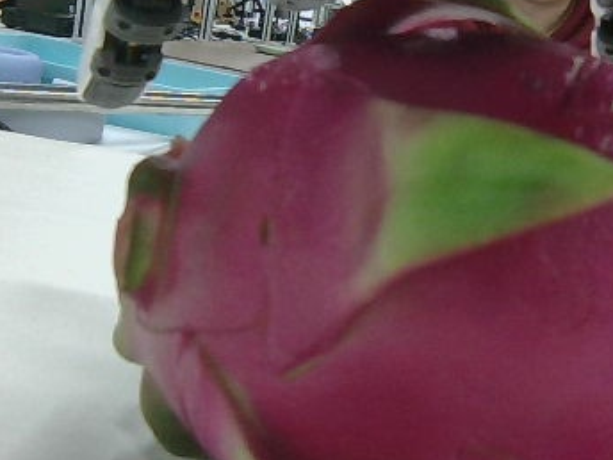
How far into the scene is pixel (161, 230), counting from the camera, in mm? No need to be exact.
140 millimetres.
From the camera's point of view, is pixel (6, 391) or pixel (193, 282) farther away?
Pixel (6, 391).
depth from camera for pixel (405, 61)
(in mm) No need to be exact.
119 millimetres.
What is the true 3D distance from pixel (193, 282) to pixel (56, 373), in mm? No need to be exact.
105 millimetres.
As seen in the photo, which lies farther from the camera: pixel (56, 373) or pixel (417, 227)?
Pixel (56, 373).
Measure the straight-line distance from pixel (417, 227) to pixel (287, 312). (in mm) No need to be exact.
26 millimetres.
I'd like the distance from the camera to pixel (287, 312). (in mm) No need to be exact.
126 millimetres.
